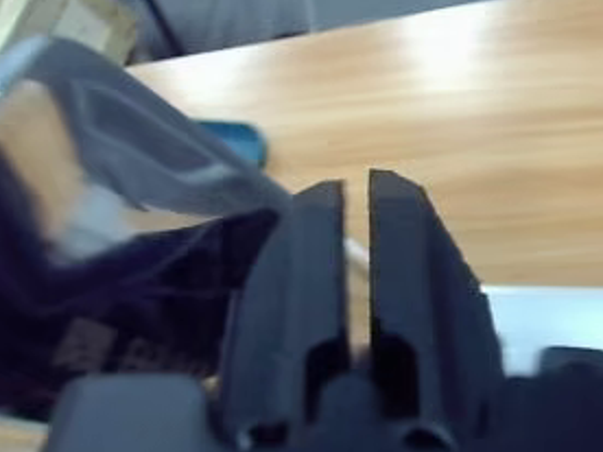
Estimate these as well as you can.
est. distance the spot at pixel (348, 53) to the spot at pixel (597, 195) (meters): 0.27
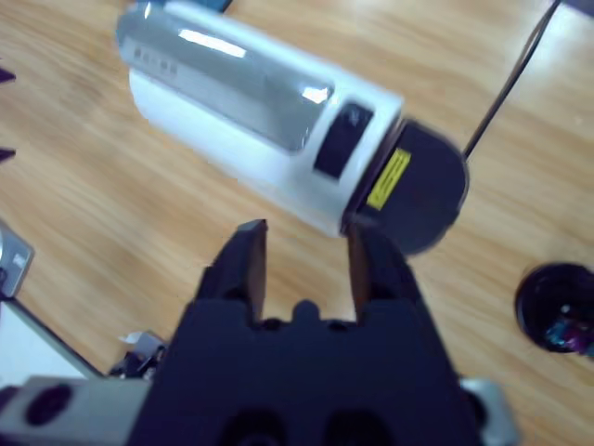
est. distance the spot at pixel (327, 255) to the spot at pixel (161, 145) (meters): 0.32
